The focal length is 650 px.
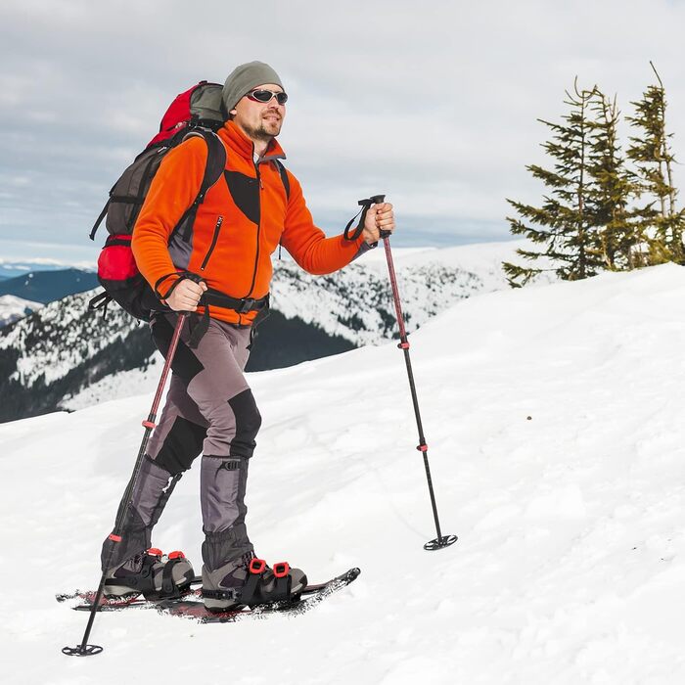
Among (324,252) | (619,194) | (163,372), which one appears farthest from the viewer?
(619,194)

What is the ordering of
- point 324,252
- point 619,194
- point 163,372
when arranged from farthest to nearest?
point 619,194 → point 324,252 → point 163,372

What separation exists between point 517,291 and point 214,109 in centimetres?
1002

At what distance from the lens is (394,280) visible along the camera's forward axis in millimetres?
4637

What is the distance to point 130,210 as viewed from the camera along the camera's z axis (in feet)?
13.0

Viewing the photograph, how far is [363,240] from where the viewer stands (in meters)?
4.59

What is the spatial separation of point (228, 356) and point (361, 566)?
5.12 feet

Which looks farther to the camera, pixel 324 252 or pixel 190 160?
pixel 324 252

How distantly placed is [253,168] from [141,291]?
104 centimetres

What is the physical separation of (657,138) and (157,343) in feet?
82.7

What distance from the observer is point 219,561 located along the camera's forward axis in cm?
390

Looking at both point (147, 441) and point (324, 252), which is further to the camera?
point (324, 252)

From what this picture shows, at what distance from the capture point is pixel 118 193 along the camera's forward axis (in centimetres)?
400

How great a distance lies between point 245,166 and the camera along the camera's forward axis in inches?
160

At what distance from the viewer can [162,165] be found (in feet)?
12.6

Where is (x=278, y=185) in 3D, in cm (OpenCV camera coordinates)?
(-44, -107, 445)

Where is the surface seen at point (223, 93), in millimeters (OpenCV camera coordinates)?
(-769, -1611, 4223)

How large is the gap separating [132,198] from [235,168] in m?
0.65

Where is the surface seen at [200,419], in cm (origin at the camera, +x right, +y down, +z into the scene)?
(-94, 51, 430)

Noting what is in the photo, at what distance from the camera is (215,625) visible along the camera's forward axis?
12.2ft

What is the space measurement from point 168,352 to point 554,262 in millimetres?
23453

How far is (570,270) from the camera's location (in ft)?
83.1
